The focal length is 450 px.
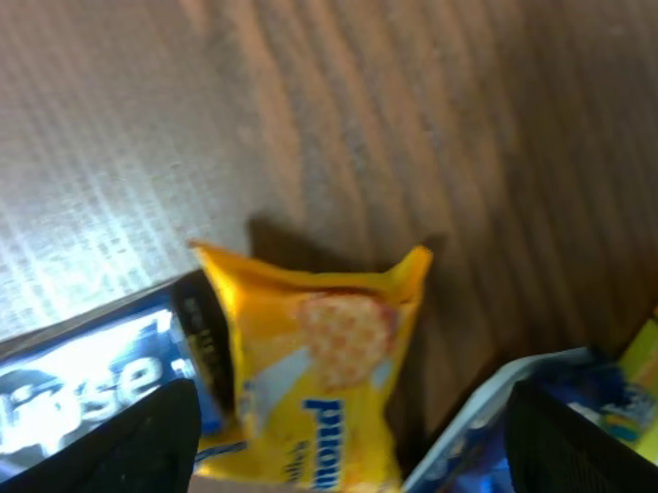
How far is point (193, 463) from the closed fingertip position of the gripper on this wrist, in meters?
0.036

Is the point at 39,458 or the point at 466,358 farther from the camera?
the point at 466,358

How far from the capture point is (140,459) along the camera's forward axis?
0.241ft

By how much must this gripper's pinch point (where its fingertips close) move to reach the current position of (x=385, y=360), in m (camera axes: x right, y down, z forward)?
(0.011, -0.006, 0.013)

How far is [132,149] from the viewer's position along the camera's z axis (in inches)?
4.97

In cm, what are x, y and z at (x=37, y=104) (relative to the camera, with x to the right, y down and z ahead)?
(-7.9, -3.9, 12.4)

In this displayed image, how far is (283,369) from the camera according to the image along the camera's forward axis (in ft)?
0.330

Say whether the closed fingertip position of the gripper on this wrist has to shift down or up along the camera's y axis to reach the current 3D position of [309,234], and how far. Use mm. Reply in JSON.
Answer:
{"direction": "up", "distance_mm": 37}

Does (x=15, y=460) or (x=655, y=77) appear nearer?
(x=15, y=460)

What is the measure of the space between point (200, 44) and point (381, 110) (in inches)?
2.11

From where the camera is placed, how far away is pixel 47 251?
0.128m

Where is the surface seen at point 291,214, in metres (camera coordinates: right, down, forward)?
(-0.011, -0.009, 0.131)

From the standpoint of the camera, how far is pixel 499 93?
0.426ft

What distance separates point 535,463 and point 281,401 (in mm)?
53

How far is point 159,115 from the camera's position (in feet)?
0.412

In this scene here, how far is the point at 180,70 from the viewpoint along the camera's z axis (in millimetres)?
125

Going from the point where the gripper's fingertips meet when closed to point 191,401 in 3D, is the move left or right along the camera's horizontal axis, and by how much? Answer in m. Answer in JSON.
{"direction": "left", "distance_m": 0.033}

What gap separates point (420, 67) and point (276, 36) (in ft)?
0.138

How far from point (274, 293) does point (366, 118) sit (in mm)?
59

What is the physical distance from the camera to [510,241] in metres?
0.135

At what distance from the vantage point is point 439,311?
5.34 inches

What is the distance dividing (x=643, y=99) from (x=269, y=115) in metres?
0.115

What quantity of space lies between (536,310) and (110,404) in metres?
0.123

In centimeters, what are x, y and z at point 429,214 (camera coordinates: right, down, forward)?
(3.0, -1.0, 13.3)
